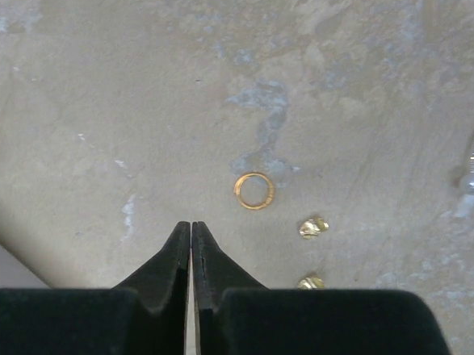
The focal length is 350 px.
Left or right: where is the pearl relative to the jaws?
Right
How far does the TCP still need to travel forward to reach the level of the pearl? Round it.
0.04 m
